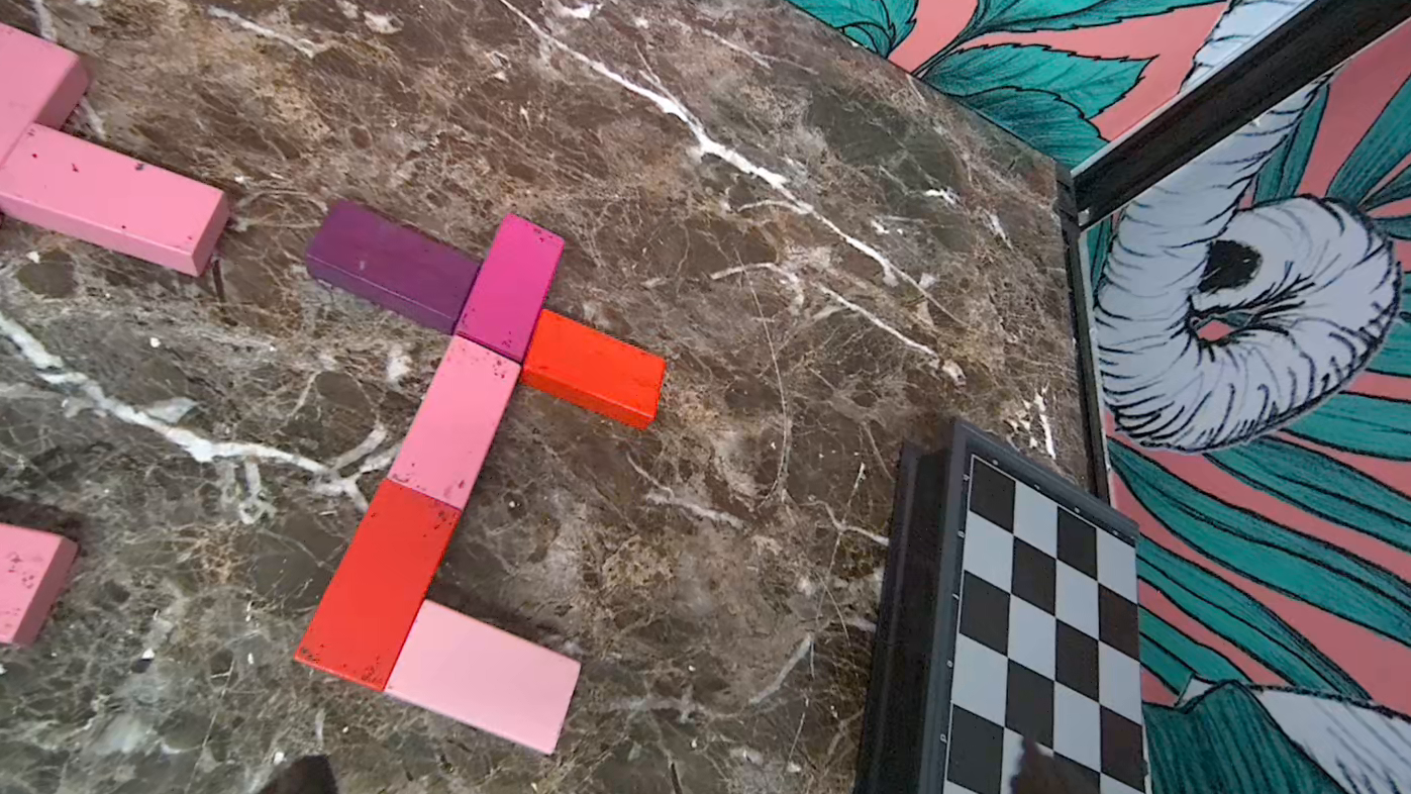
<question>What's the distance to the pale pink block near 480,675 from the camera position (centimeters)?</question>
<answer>The depth is 23.5cm.</answer>
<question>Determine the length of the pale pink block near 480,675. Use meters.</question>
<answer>I'd guess 0.060m.</answer>
